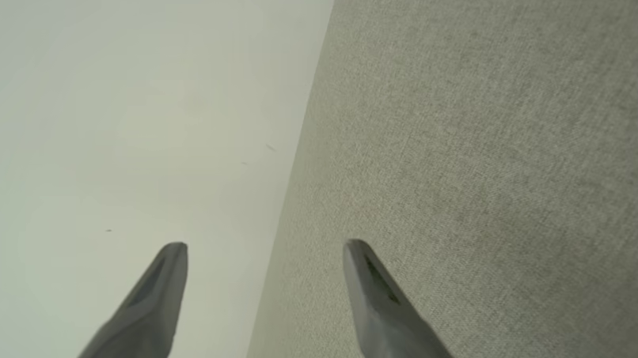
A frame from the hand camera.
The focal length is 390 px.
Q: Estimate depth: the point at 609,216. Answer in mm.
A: Looks like 123 mm.
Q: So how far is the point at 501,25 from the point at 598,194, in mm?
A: About 81 mm.
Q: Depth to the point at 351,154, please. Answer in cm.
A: Roughly 27.7 cm.
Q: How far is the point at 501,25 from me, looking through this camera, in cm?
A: It's about 17.2 cm away.
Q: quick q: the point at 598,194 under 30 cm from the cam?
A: Yes.
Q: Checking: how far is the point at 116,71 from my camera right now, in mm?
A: It's about 536 mm away.
